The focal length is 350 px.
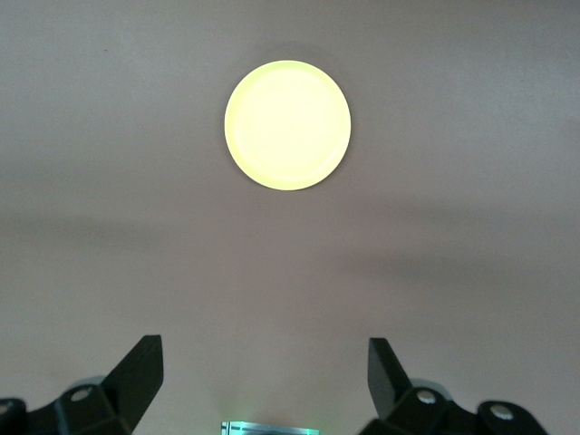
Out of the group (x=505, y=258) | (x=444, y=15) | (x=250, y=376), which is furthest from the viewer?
(x=250, y=376)

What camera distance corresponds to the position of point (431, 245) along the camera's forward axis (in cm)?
57.3

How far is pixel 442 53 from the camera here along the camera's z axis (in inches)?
19.46

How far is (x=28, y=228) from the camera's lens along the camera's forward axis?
22.74 inches

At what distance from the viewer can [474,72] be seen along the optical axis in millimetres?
501

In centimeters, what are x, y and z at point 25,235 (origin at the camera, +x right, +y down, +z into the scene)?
(-44.6, 2.7, 58.1)

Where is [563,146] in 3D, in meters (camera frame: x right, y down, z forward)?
(0.410, -0.110, 0.526)

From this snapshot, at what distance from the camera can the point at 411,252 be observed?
577 mm

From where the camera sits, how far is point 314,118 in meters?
0.518

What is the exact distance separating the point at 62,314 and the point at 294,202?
46.2 centimetres

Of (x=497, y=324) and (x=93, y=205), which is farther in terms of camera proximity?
(x=497, y=324)

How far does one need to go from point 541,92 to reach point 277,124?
387mm

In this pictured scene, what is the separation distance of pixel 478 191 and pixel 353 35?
303 millimetres

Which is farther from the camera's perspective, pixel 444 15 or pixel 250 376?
pixel 250 376

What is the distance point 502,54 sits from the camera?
0.494m

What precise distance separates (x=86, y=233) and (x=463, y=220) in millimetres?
617

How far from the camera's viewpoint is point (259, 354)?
2.088 feet

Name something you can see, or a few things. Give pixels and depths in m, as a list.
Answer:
- yellow plate (288,124): 0.522 m
